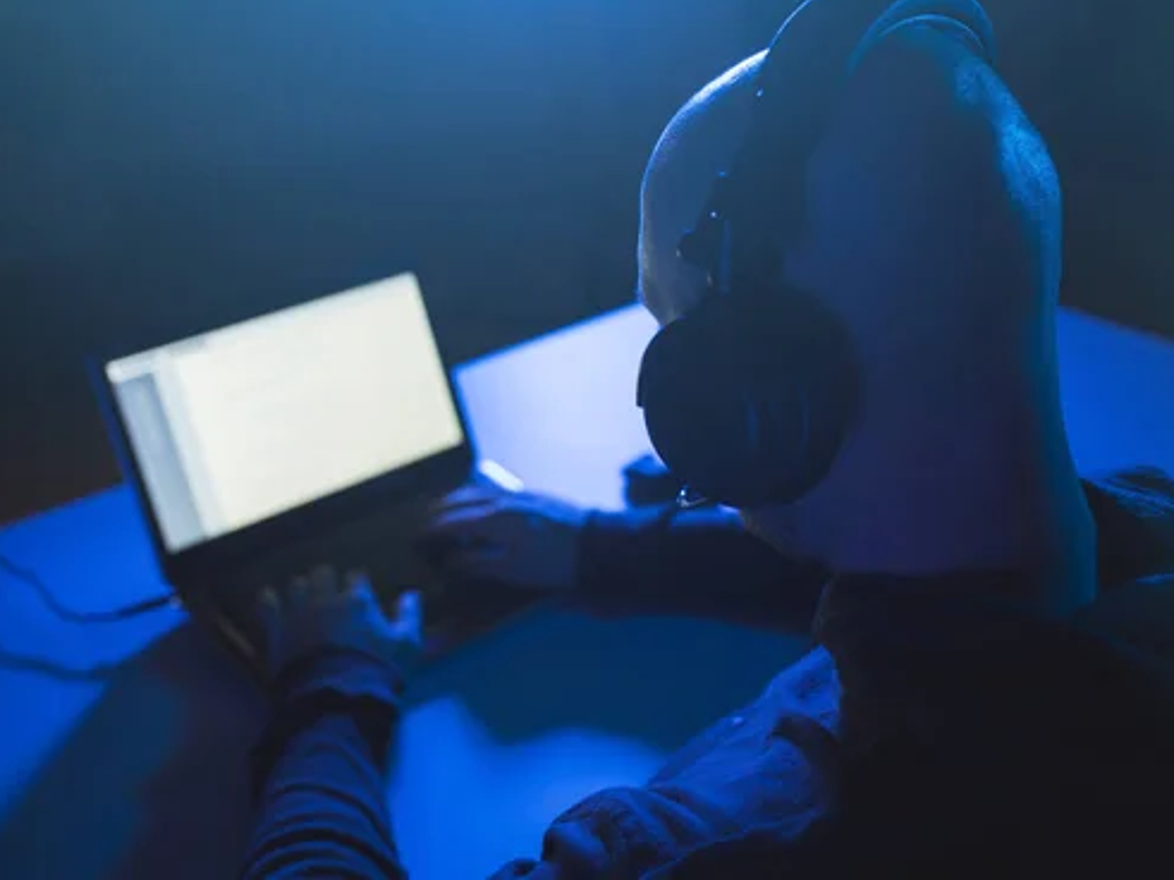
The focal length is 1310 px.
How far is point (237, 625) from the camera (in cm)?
90.5
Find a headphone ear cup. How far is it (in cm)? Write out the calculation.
Pixel: (749, 395)
Endpoints: (675, 474), (828, 314)
Size in the image = √((828 − 675)² + (474 − 314)²) = 221 px
Real size ≈ 10.0 cm
Distance from the camera = focal length × real size / size in the image = 1310 × 10.0 / 221 = 59.3 cm
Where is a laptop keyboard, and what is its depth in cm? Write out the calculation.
Pixel: (343, 555)
Endpoints: (209, 599), (414, 551)
Size in the image = √((414 − 209)² + (599 − 551)²) = 211 px
Real size ≈ 15.5 cm
Distance from the camera = focal length × real size / size in the image = 1310 × 15.5 / 211 = 96.2 cm
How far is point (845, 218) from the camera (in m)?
0.56
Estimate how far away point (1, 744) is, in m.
0.83
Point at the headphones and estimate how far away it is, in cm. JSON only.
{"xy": [749, 319], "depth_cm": 57.6}
